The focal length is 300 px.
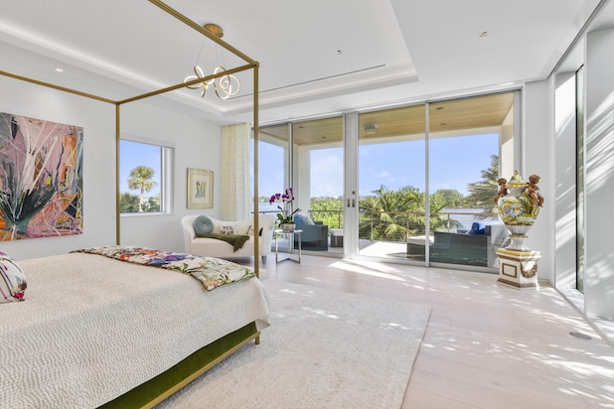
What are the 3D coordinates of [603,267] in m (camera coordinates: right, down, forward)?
(2.50, 0.53, 2.47)

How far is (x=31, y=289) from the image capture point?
5.19 ft

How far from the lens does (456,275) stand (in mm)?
4114

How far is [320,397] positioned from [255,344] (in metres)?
0.71

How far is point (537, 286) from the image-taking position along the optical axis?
3.57m

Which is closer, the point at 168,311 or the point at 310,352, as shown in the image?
the point at 168,311

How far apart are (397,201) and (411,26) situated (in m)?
2.81

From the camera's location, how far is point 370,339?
2.24 m

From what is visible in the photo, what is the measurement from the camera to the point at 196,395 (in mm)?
1607

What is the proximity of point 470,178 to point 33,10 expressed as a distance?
17.5 ft

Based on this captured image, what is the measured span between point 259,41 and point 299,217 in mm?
3179

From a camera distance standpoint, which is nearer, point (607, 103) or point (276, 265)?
point (607, 103)

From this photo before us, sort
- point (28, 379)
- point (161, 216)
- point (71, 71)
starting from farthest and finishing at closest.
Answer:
point (161, 216) > point (71, 71) > point (28, 379)

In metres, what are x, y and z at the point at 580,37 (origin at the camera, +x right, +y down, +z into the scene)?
(2.51, -1.53, 2.68)

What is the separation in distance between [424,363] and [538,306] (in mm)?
1839

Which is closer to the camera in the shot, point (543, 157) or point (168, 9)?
point (168, 9)

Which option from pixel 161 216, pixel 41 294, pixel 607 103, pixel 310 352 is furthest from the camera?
pixel 161 216

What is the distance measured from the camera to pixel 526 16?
248 centimetres

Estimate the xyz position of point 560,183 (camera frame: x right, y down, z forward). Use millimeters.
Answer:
(2992, -250, 3450)

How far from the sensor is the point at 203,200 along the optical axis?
5.77 metres

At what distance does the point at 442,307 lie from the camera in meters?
2.92

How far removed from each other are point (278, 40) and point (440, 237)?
360cm

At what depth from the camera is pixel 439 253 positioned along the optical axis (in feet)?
15.1
